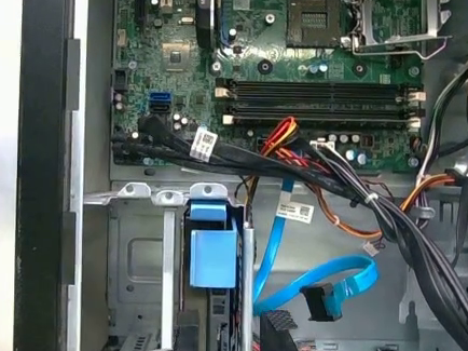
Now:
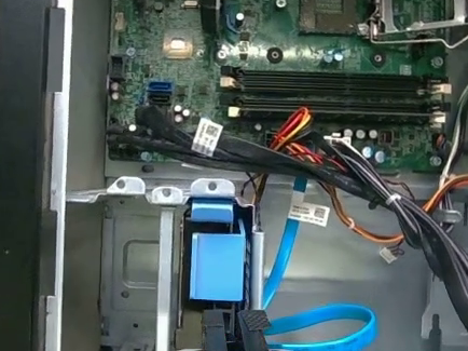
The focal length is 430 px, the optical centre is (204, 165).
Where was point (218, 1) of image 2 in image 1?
[212, 22]
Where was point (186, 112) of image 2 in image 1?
[184, 120]
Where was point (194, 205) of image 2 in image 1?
[192, 206]
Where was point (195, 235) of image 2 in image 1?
[194, 232]
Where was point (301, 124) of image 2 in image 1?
[288, 131]
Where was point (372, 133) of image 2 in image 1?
[354, 137]
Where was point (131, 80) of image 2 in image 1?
[133, 91]
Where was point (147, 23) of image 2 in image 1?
[147, 38]
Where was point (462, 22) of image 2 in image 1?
[434, 36]
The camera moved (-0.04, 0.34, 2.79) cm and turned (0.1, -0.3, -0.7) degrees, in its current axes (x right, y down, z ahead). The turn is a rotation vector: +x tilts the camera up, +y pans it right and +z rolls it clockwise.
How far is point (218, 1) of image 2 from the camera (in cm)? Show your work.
Match in image 1: (212, 22)
Lens distortion: small
Corrected for the turn = (212, 22) rotated by (-0.1, 0.3, 0.7) degrees = (216, 23)
Shift in y = 23 - 1 = 22 px
Pixels from centre = 23 - 165 = -142 px
Depth = (focal length · move down - pixels from centre · move ahead) / shift = (430 · 0.34 - (-142) · 2.79) / 22 = (146.2 - (-396.18)) / 22 = 542.38 / 22 = 24.7 cm
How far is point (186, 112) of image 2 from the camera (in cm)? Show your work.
Match in image 1: (184, 120)
Lens distortion: small
Corrected for the turn = (184, 120) rotated by (-0.1, 0.3, 0.7) degrees = (187, 121)
Shift in y = 121 - 112 = 9 px, too small to triangulate
Estimated depth ≈ 29.9 cm
